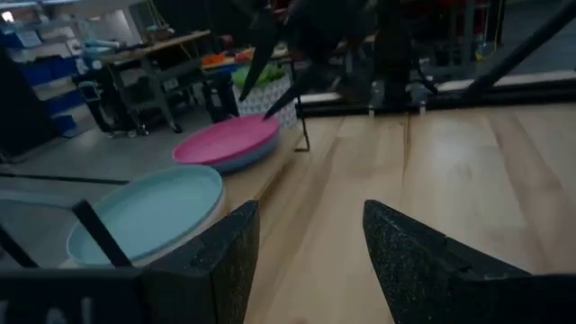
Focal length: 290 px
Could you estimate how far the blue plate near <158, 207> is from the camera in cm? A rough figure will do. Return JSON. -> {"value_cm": 39}
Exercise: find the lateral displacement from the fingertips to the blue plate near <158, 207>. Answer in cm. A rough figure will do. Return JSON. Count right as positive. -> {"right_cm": -19}
